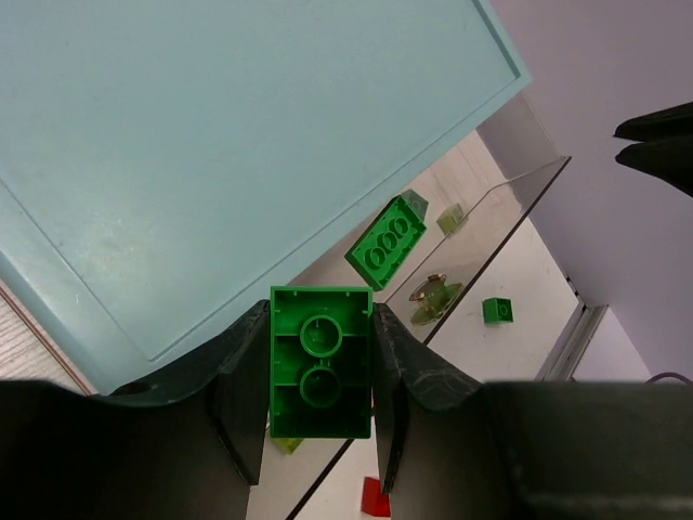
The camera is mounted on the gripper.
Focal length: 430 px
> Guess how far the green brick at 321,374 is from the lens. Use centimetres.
13.7 cm, roughly.
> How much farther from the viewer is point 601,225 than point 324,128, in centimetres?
Something like 48.1 cm.
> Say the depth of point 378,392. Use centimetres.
I'd say 11.2 cm.
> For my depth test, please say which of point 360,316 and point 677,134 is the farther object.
Probably point 677,134.
